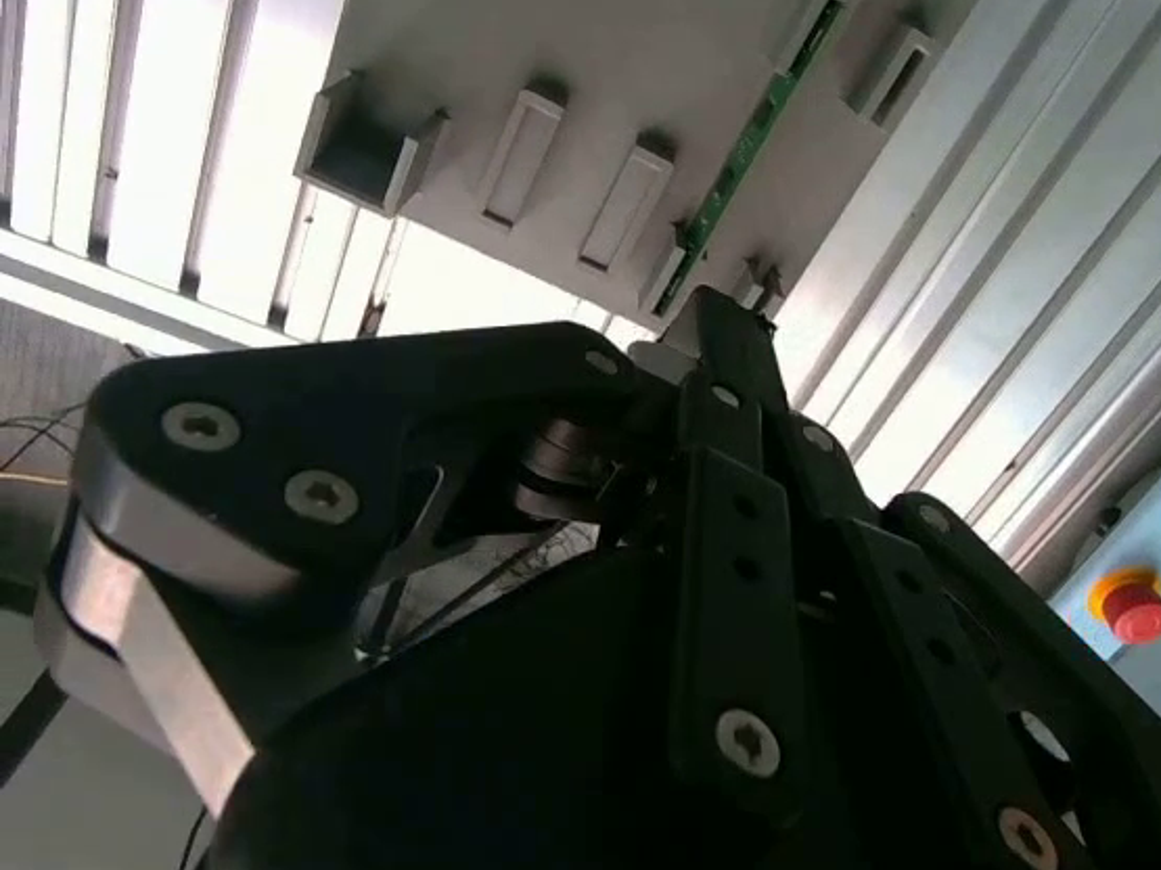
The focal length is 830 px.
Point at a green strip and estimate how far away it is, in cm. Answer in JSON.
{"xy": [783, 84], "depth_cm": 30.4}
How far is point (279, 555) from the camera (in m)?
0.068
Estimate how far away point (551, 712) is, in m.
0.070
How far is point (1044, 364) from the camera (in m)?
0.387
